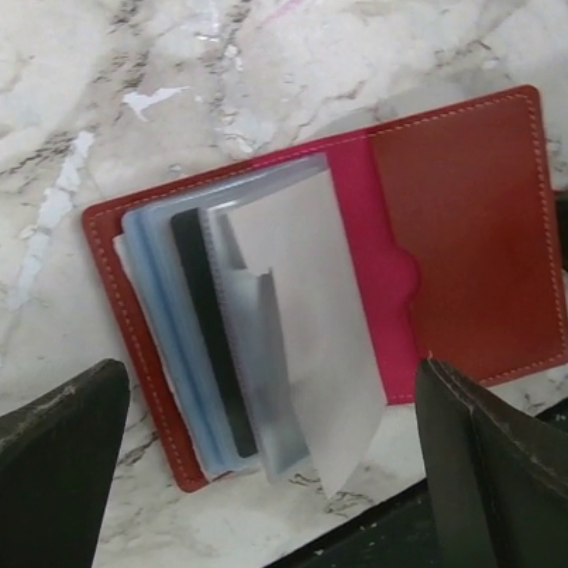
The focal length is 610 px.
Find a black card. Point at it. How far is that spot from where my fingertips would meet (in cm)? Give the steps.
Where the fingertips would meet: pixel (273, 373), depth ≈ 14.9 cm
Black card: pixel (186, 221), depth ≈ 18.4 cm
Forward = object depth - fingertip depth = 18.4 - 14.9 = 3.5 cm
Right of the fingertips ≈ -2.8 cm
Down from the fingertips ≈ -4.1 cm
Straight-line distance = sqrt(forward^2 + right^2 + down^2) = sqrt(3.5^2 + (-2.8)^2 + (-4.1)^2) = 6.1 cm
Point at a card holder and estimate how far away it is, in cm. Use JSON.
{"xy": [444, 196], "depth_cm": 21.3}
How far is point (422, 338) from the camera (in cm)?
22.9
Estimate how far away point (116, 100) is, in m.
0.189
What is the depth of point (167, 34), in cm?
19.1
